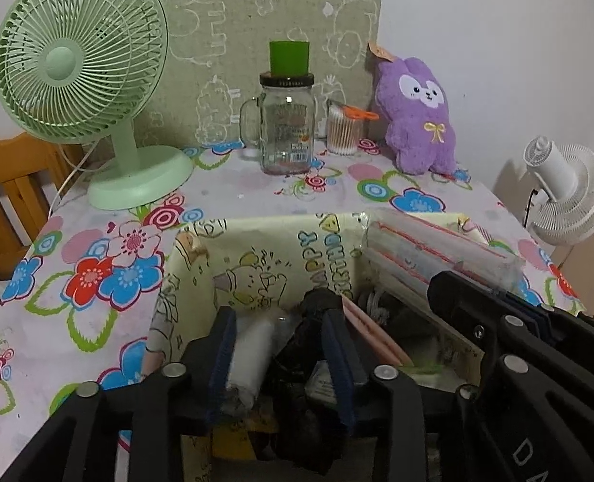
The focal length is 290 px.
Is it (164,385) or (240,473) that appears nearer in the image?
(164,385)

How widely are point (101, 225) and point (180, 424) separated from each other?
0.34 meters

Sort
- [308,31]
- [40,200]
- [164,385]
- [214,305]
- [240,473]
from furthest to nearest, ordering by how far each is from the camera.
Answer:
1. [40,200]
2. [308,31]
3. [214,305]
4. [240,473]
5. [164,385]

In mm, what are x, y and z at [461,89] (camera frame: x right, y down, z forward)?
(362, -323, 502)

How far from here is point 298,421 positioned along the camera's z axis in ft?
0.40

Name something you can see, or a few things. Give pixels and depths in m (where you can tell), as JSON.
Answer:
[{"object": "cotton-swab jar", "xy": [343, 127], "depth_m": 0.442}, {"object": "green desk fan", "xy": [82, 63], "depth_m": 0.183}, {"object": "glass mason jar", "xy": [286, 125]}, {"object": "yellow cartoon-print storage box", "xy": [274, 249], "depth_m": 0.176}, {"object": "purple plush bunny", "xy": [417, 115], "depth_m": 0.405}]

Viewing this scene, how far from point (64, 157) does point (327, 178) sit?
463 millimetres

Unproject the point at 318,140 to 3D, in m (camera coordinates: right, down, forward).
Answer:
(0.041, -0.182, 0.513)

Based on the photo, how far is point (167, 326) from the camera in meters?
0.12

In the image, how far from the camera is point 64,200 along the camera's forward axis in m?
0.36

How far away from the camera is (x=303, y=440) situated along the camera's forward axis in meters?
0.12

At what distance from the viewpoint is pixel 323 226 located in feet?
0.57

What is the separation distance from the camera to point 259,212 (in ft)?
1.13

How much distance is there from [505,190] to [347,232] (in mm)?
822

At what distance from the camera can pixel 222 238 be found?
16.7 centimetres

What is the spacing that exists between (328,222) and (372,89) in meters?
0.43

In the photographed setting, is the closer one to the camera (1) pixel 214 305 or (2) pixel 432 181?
(1) pixel 214 305

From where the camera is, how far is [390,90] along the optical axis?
41.8 centimetres
